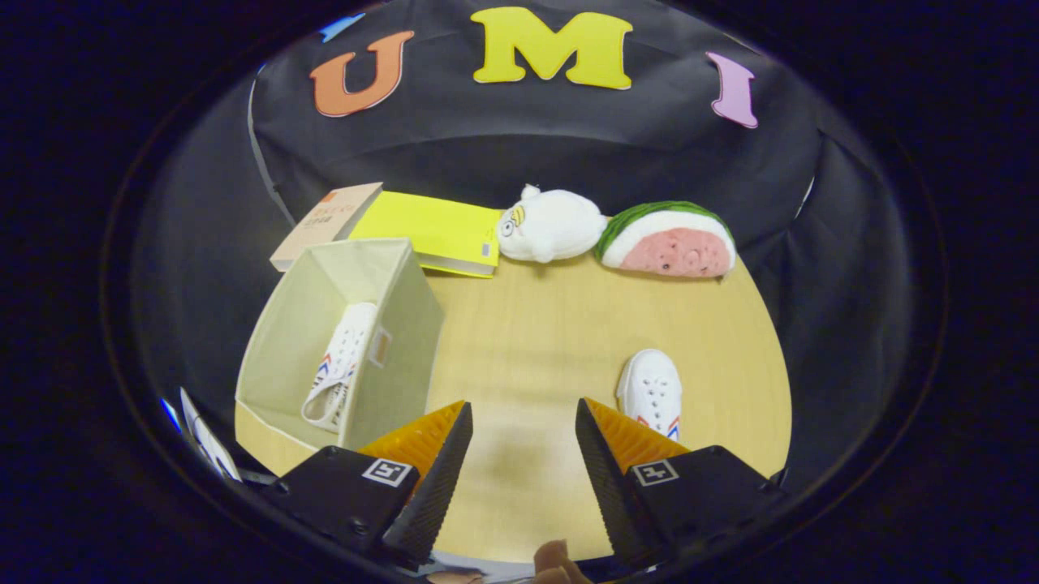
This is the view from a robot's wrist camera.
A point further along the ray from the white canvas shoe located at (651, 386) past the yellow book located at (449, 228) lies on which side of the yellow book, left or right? left
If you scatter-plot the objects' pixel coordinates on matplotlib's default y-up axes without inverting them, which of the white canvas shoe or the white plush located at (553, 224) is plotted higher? the white canvas shoe
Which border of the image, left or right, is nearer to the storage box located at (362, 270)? left
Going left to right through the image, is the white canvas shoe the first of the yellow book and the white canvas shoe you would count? no
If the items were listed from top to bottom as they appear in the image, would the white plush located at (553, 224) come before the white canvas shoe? yes
